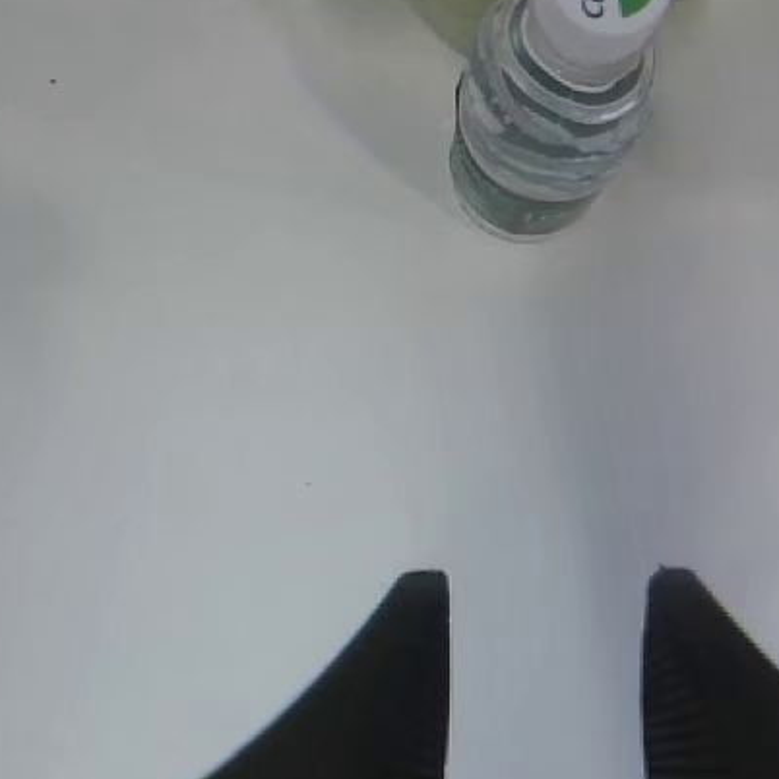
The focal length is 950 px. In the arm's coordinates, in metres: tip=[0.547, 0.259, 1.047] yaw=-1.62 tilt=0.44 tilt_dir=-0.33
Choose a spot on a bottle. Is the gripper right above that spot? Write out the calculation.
Bottle: pixel (553, 92)
Where the gripper would land: (453, 509)
Gap right in the image ≈ 0.019 m
Gap up in the image ≈ 0.123 m
Image right, in the arm's axes = (cos(yaw), sin(yaw)) = (cos(-1.62), sin(-1.62)) = (-0.049, -0.999)
Image up, in the arm's axes = (-sin(yaw), cos(yaw)) = (0.999, -0.049)
Move = gap right × image right + gap up × image up = 0.019 × (-0.049, -0.999) + 0.123 × (0.999, -0.049) = (0.122, -0.025) m
Target = tip + move = (0.547, 0.259) + (0.122, -0.025) = (0.669, 0.234) m
Length of the move = √(0.122² + (-0.025)²) = 0.125 m
Lined up (within 0.02 m)? 0.125 ≥ 0.02, so no
